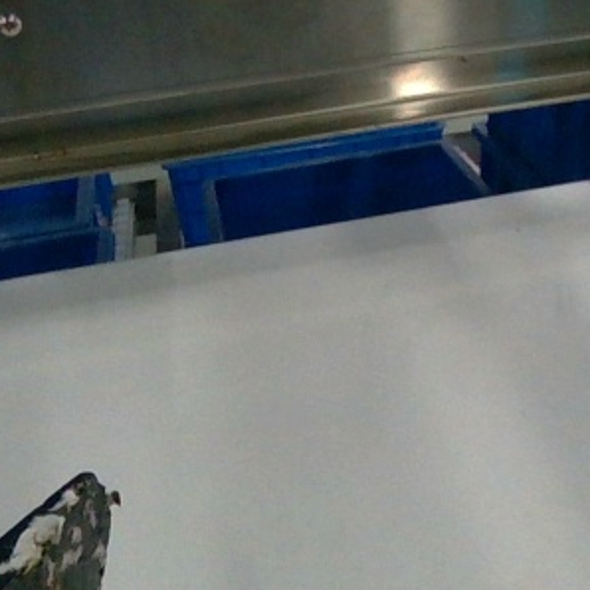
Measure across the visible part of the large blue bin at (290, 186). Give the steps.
Physical size ≈ 36.7 cm
Endpoints: (177, 205), (460, 158)
Size in pixels = √((460 − 177)² + (205 − 158)²) = 287 px
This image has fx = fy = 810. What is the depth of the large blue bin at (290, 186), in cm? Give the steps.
Distance from the camera = focal length × physical size ÷ size in pixels = 810 × 36.7 ÷ 287 = 103.6 cm
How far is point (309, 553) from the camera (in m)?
0.31
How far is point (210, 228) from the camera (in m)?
0.94
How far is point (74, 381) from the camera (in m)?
0.38
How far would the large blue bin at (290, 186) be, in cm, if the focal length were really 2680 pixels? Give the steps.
Distance from the camera = focal length × physical size ÷ size in pixels = 2680 × 36.7 ÷ 287 = 342.7 cm
